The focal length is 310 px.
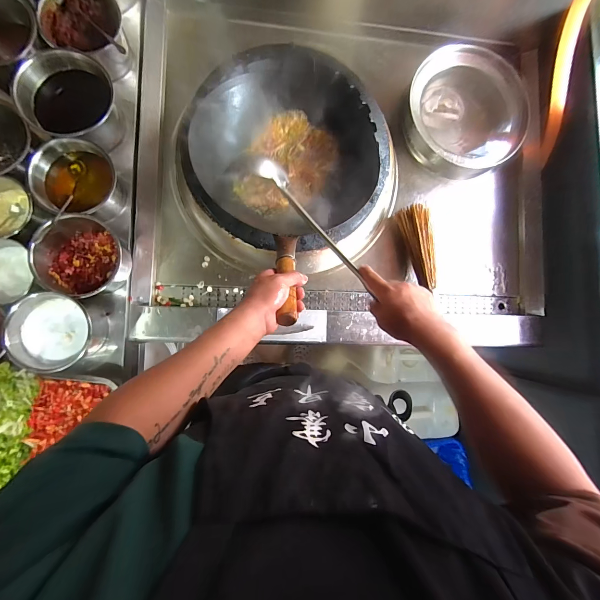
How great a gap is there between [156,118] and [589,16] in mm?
1039

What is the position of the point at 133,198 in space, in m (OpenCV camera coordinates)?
(-0.368, -0.225, 0.682)

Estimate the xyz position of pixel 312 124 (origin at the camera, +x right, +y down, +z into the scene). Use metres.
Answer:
(0.030, -0.409, 0.719)

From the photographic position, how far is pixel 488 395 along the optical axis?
14.56 inches

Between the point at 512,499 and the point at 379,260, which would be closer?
the point at 512,499

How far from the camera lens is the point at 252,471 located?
22.7cm

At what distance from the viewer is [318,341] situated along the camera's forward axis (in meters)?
0.705

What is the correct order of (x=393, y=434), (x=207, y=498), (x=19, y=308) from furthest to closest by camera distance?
(x=19, y=308) > (x=393, y=434) > (x=207, y=498)

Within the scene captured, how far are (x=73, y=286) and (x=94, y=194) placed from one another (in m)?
0.204

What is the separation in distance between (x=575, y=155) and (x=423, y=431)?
0.898 m

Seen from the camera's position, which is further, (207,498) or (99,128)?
(99,128)

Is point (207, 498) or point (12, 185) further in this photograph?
point (12, 185)

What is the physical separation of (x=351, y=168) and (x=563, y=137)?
1.917 feet

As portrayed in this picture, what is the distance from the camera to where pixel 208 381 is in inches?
15.20

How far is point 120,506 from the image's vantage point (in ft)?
0.663

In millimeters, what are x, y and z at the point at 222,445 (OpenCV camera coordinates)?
(-64, 121, 256)

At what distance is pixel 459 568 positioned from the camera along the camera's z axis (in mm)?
184

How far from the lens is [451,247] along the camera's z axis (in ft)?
3.238

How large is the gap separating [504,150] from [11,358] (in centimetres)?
116.0

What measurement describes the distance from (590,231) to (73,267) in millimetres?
1130

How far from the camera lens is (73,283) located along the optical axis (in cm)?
61.2

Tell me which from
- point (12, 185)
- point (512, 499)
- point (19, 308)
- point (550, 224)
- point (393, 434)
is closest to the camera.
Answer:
point (393, 434)

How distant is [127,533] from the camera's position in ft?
0.599
